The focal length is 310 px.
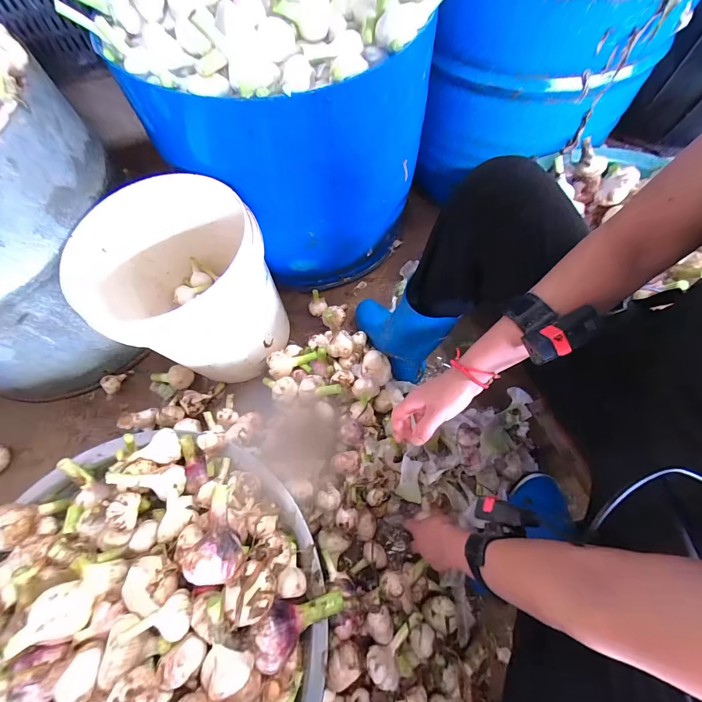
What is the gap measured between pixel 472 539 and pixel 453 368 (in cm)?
21.0

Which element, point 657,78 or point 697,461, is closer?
point 697,461

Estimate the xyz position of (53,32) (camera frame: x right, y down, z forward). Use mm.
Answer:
(-660, -707, 694)

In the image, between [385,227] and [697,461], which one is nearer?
[697,461]

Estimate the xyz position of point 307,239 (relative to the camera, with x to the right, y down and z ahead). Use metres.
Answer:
(-0.090, -0.232, 0.654)

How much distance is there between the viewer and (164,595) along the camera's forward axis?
37.7cm

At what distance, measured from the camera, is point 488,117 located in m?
0.679

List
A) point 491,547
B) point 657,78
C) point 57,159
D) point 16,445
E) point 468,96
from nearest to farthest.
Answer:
point 491,547, point 57,159, point 468,96, point 16,445, point 657,78

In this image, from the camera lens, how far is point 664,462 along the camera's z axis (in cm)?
38.9

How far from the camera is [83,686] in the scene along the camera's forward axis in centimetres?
33.9

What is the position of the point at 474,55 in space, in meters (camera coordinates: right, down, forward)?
(0.225, -0.540, 0.572)

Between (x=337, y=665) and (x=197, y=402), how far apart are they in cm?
50.8

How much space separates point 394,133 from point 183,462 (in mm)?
684

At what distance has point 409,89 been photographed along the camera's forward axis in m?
0.526

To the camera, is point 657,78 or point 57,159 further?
point 657,78

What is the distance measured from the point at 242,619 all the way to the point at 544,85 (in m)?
1.005

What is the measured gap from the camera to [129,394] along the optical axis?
0.732 metres

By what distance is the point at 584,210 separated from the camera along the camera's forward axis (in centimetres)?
66.5

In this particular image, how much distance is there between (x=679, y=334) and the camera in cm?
40.6

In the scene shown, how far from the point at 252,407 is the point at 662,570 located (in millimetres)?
703

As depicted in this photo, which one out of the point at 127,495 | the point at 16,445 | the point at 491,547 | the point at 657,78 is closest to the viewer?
the point at 491,547

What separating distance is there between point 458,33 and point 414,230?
0.393m

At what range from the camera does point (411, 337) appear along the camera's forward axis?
566mm
